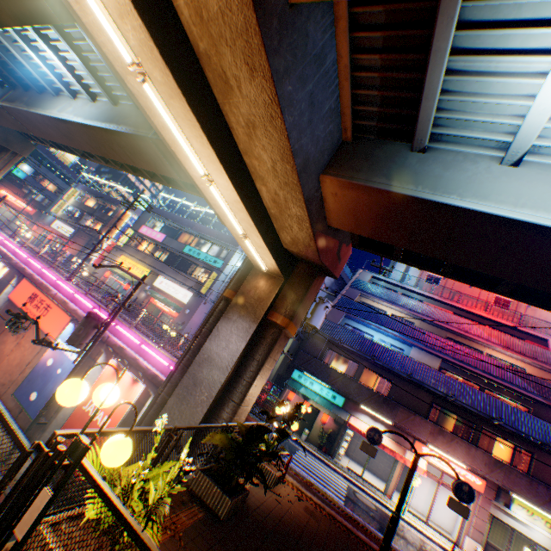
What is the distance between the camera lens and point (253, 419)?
11805 millimetres

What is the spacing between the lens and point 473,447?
16594 mm

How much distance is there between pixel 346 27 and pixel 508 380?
24.0 metres

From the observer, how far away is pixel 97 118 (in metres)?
11.7

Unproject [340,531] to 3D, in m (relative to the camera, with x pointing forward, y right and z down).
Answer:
(8.48, 2.00, 7.89)

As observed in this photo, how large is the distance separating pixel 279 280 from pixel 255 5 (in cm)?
824

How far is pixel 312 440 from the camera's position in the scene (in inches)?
808

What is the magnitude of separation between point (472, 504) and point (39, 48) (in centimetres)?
3223

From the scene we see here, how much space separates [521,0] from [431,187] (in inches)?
111

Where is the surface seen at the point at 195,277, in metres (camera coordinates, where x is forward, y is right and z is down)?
(30.22, -8.74, 0.24)

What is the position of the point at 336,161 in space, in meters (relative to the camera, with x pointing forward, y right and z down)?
(6.93, 1.53, -2.87)

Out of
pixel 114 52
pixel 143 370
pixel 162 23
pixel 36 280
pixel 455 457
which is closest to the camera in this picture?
pixel 162 23

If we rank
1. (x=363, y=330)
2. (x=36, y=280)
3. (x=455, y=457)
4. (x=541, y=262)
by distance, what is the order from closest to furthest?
(x=541, y=262) → (x=455, y=457) → (x=36, y=280) → (x=363, y=330)

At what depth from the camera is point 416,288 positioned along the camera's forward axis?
27.8 meters

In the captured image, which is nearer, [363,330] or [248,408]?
[248,408]

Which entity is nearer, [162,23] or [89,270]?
[162,23]

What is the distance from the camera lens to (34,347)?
16.5 meters

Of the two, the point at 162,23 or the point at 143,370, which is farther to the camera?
the point at 143,370

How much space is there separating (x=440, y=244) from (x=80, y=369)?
57.8 feet

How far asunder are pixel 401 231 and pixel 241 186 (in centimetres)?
421

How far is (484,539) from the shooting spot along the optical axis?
51.0 feet

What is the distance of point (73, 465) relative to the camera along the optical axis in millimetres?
2812

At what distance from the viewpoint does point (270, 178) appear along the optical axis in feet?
21.5
